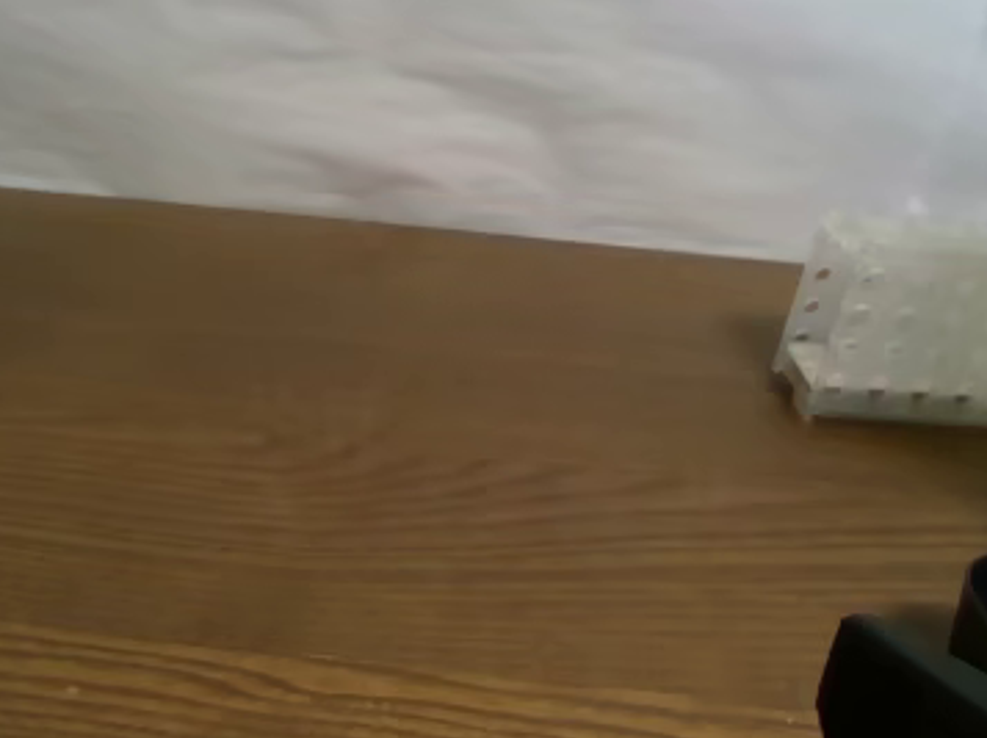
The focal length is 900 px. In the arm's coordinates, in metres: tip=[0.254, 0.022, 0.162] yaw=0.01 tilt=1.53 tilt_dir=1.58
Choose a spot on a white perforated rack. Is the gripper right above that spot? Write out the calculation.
White perforated rack: pixel (960, 324)
Going straight down, the gripper lands: below the picture
Gap right in the picture ≈ 0.271 m
Gap up in the picture ≈ 0.336 m
Picture right, in the arm's axes = (cos(yaw), sin(yaw)) = (cos(0.01), sin(0.01)) = (1.000, 0.010)
Picture up, in the arm's axes = (-sin(yaw), cos(yaw)) = (-0.010, 1.000)
Move = gap right × picture right + gap up × picture up = 0.271 × (1.000, 0.010) + 0.336 × (-0.010, 1.000) = (0.268, 0.339) m
Target = tip + move = (0.254, 0.022) + (0.268, 0.339) = (0.522, 0.361) m
Distance to move = √(0.268² + 0.339²) = 0.432 m
Lined up (within 0.02 m)? 0.432 ≥ 0.02, so no
